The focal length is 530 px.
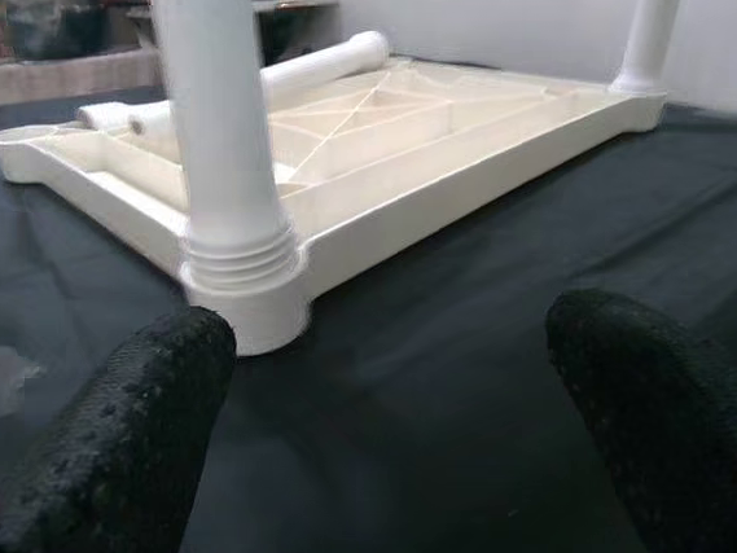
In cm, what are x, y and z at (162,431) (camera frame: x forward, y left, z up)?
(6.9, 2.7, -2.1)

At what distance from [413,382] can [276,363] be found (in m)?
0.061

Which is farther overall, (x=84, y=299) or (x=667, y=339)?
(x=84, y=299)

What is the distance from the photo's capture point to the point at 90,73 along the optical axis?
0.976 meters

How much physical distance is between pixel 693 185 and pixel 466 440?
326 millimetres

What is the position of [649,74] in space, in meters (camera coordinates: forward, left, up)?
(0.489, -0.263, 0.189)

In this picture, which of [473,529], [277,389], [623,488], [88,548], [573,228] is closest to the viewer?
[88,548]

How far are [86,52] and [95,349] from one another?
38.46 inches

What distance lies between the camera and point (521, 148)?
350 mm

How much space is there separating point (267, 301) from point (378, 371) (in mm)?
56

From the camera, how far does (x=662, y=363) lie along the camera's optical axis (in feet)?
0.240

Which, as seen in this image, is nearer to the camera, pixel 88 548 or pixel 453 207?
pixel 88 548

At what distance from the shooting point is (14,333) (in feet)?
0.837

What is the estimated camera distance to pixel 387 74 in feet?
1.892

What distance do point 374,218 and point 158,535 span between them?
21.6 centimetres

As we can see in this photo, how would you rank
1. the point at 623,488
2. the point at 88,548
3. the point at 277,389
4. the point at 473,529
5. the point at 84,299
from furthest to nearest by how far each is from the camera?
the point at 84,299 > the point at 277,389 > the point at 473,529 > the point at 623,488 > the point at 88,548

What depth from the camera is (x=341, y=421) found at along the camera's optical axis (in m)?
0.203

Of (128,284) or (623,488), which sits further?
(128,284)

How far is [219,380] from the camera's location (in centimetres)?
9.2

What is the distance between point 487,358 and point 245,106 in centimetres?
14.5

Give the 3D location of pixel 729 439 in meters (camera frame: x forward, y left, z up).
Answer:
(0.061, -0.042, -0.019)

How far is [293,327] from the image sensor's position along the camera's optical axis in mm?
236

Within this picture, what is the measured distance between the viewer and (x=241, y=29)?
184mm
